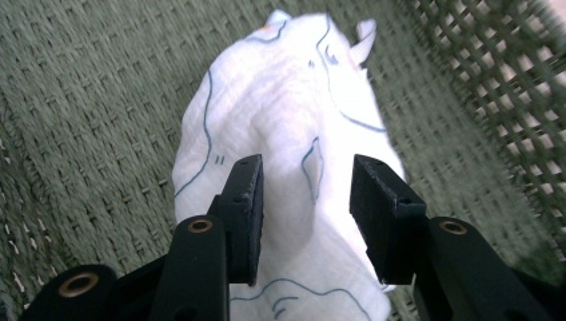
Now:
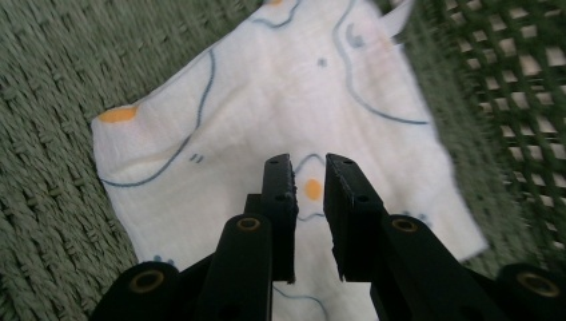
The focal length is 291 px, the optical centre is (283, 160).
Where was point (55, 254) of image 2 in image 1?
[126, 250]
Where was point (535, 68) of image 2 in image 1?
[513, 74]
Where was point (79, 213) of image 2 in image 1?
[144, 215]
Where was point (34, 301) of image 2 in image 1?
hidden
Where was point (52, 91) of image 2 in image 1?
[125, 120]
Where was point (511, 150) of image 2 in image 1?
[509, 147]
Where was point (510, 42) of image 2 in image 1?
[488, 55]
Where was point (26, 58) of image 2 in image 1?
[108, 96]
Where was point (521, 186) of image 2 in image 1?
[523, 178]
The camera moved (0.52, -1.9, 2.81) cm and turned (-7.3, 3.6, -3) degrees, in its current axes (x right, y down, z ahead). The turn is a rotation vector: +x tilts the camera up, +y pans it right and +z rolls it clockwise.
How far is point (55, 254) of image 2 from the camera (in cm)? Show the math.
In image 1: (126, 250)
Lens distortion: small
Corrected for the turn = (126, 250) rotated by (7.3, -3.6, 3) degrees = (103, 204)
Disparity in y = 204 - 254 = -50 px
Pixels from centre = 204 - 160 = 44 px
Depth = (focal length · move down - pixels from centre · move ahead) / disparity = (291 · (-1.9) - 44 · 2.81) / (-50) = (-552.9 - 123.64) / (-50) = -676.54 / (-50) = 13.5 cm
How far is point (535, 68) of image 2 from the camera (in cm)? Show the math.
In image 1: (513, 74)
Lens distortion: small
Corrected for the turn = (513, 74) rotated by (7.3, -3.6, 3) degrees = (499, 49)
Disparity in x = 499 - 535 = -36 px
Pixels from centre = 499 - 283 = 216 px
Depth = (focal length · move right - pixels from centre · move ahead) / disparity = (291 · 0.52 - 216 · 2.81) / (-36) = (151.32 - 606.96) / (-36) = -455.64 / (-36) = 12.7 cm
